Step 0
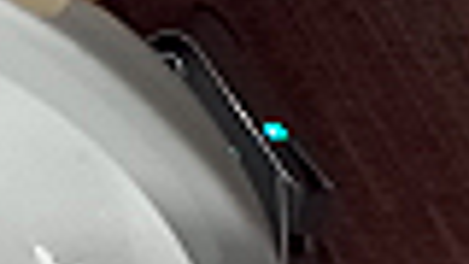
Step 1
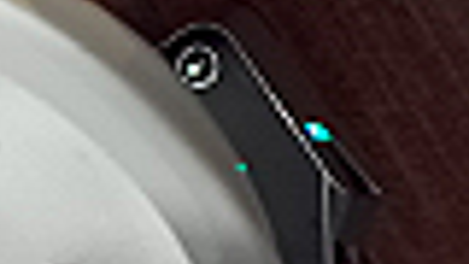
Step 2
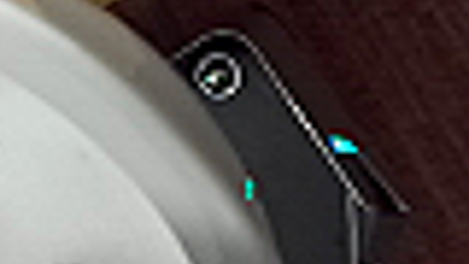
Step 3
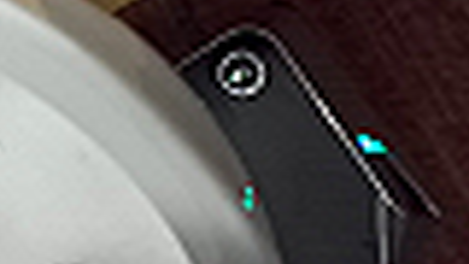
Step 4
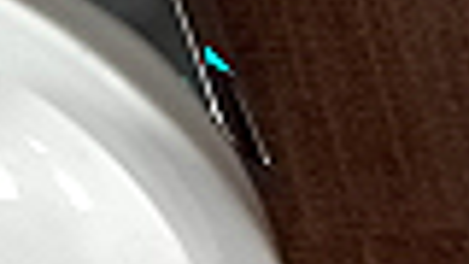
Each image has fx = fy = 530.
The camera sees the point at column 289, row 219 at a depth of 78 centimetres.
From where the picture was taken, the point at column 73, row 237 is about 15 centimetres away.
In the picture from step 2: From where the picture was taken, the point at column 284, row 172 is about 65 centimetres away.
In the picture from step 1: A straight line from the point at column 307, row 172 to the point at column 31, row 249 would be 51 centimetres long.
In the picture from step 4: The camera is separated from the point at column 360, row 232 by 77 centimetres.
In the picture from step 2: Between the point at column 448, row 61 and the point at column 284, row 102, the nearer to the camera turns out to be the point at column 284, row 102.
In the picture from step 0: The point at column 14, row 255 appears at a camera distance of 17 centimetres.
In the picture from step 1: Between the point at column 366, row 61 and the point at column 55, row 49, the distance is 85 centimetres.
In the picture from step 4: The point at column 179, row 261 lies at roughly 15 centimetres from the camera.
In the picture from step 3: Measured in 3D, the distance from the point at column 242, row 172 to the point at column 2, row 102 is 7 centimetres.
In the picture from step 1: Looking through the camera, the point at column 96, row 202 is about 16 centimetres away.
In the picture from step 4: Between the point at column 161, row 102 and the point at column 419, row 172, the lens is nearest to the point at column 161, row 102.
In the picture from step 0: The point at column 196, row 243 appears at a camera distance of 12 centimetres.
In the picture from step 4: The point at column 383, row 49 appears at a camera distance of 74 centimetres.
